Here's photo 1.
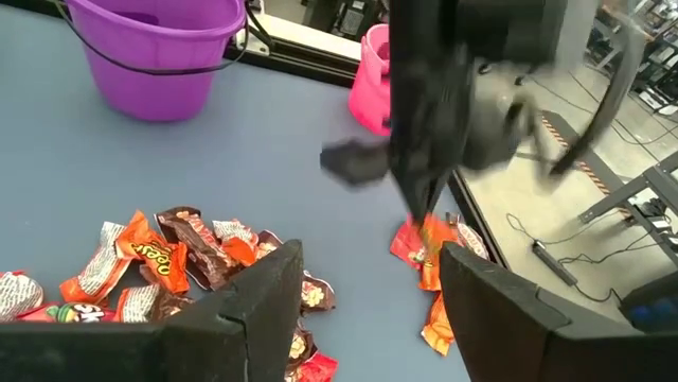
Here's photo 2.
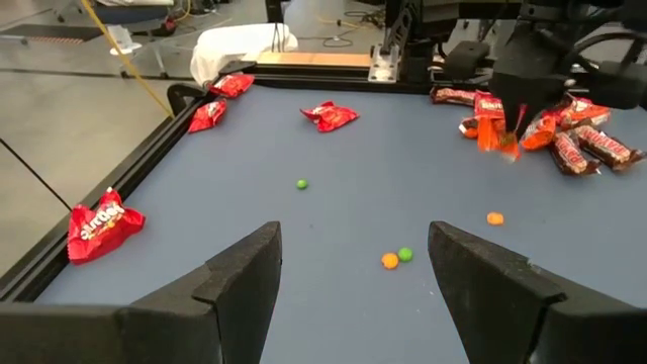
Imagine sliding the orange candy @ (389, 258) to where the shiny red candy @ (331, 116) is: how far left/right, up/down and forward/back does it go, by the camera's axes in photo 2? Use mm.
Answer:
left: 56mm, up: 182mm, forward: 190mm
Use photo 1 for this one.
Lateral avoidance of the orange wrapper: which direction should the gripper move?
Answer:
right
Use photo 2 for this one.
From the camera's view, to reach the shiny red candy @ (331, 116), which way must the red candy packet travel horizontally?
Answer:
right
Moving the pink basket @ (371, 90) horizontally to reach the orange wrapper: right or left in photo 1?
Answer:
left
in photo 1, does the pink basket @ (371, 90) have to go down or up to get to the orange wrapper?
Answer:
down
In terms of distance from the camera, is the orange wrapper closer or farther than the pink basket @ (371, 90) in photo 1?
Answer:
closer
